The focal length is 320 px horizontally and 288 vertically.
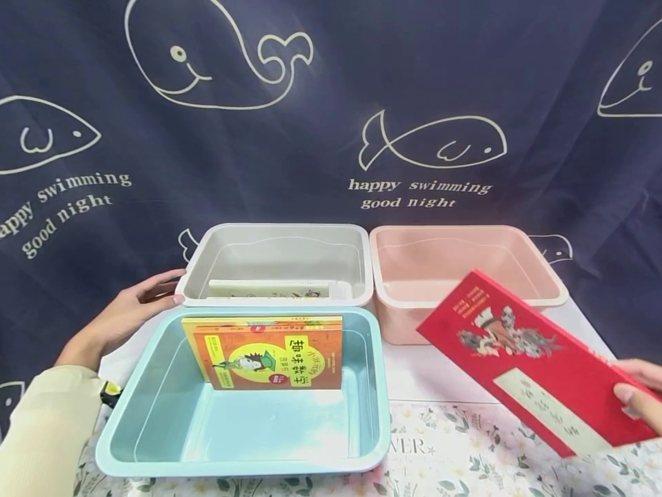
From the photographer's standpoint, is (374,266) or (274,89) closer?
(274,89)

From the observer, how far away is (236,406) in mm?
548

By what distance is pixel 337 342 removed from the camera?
0.502 meters

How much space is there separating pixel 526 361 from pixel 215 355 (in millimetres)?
433

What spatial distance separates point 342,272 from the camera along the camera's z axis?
0.751m

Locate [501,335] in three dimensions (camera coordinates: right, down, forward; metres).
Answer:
(0.199, 0.112, 0.367)

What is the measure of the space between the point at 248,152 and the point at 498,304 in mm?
443

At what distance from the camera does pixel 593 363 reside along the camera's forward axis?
303 millimetres

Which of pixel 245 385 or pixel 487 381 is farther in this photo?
pixel 245 385

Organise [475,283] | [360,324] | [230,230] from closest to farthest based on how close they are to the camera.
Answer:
[475,283] < [360,324] < [230,230]

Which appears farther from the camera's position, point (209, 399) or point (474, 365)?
point (209, 399)

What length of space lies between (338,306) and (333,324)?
1.28 inches

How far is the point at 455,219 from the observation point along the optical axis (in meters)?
0.645

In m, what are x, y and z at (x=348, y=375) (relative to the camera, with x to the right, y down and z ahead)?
(0.033, 0.257, 0.592)

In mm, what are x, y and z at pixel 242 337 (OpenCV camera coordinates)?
(-131, 148, 494)

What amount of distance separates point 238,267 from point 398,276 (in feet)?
1.205

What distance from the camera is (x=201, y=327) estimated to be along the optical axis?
0.491 m

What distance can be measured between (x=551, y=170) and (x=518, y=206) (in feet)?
0.308

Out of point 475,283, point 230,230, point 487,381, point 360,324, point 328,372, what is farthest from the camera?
point 230,230

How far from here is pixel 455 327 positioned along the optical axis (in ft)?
1.346

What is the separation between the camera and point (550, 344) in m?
0.327

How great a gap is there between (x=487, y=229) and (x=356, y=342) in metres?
0.381

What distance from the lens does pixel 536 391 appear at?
0.368 metres
